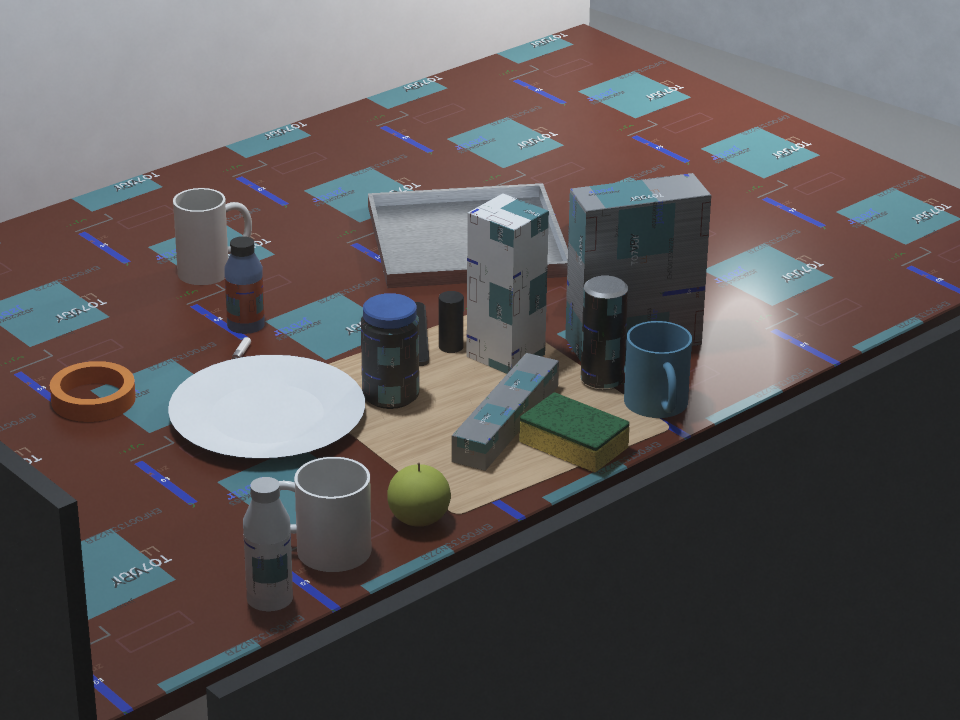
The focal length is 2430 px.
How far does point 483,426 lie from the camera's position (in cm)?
280.3

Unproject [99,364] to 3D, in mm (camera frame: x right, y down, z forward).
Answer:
(-461, 5, 2945)

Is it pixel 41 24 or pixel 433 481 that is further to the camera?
pixel 41 24

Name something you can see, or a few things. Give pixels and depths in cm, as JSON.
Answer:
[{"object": "box", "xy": [641, 250], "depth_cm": 294.9}, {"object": "bottle", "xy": [244, 288], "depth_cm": 302.7}]

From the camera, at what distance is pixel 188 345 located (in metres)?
3.034

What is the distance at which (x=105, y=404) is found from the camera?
9.419 ft

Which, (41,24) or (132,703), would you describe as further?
(41,24)

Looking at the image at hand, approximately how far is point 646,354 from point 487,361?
0.232 meters

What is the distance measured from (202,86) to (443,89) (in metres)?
0.421

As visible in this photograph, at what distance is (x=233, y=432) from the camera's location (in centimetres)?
285.0

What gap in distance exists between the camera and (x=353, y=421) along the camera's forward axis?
2852 millimetres

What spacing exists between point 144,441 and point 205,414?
8.3 centimetres

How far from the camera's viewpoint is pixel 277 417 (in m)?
2.879

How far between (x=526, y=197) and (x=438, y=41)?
451 mm

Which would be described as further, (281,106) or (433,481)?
(281,106)

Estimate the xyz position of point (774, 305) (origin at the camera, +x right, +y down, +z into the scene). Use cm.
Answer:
(38.0, -7.0, 313.5)

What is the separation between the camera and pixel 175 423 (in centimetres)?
284.4

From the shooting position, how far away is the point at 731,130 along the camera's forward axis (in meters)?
3.588
